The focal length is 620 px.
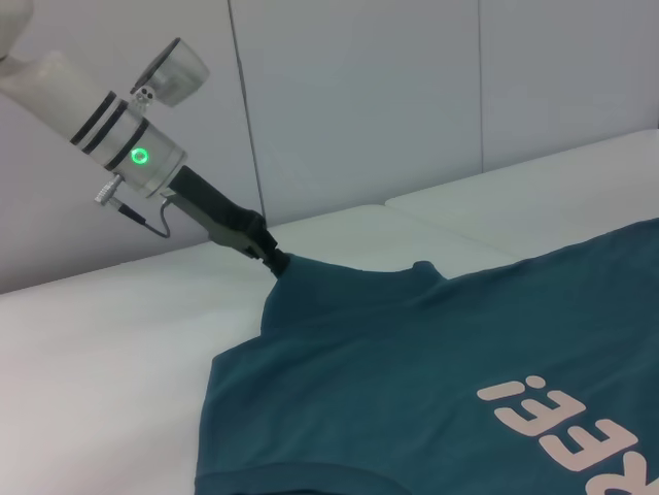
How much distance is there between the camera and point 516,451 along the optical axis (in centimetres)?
38.4

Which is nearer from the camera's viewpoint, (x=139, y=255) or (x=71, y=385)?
(x=71, y=385)

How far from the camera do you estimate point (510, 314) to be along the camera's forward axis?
554 mm

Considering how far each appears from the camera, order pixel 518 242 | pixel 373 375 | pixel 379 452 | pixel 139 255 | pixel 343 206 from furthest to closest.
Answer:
pixel 343 206 → pixel 139 255 → pixel 518 242 → pixel 373 375 → pixel 379 452

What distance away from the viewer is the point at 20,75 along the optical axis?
0.481 metres

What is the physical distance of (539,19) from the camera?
1004 millimetres

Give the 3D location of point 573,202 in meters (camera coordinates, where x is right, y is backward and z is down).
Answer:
(0.315, -0.834, -0.063)

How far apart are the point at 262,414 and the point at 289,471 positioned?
70 mm

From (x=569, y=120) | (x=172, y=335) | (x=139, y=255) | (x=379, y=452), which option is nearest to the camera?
(x=379, y=452)

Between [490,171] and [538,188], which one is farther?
[490,171]

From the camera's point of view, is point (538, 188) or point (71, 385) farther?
point (538, 188)

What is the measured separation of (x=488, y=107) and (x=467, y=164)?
0.095m

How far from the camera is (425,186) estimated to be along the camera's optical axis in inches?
39.82

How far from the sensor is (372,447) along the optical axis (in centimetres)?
40.3

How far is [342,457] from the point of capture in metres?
0.396

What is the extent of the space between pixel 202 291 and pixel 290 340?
0.187m

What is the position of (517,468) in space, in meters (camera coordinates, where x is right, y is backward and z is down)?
(0.107, -0.370, 0.128)

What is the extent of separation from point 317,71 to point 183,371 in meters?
0.507

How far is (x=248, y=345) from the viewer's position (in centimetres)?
55.0

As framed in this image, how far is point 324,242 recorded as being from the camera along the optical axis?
806 millimetres

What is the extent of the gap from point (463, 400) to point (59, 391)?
0.332 m

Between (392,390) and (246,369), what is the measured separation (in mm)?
125

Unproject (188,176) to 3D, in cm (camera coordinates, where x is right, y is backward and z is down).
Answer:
(-13.2, -56.5, -6.6)
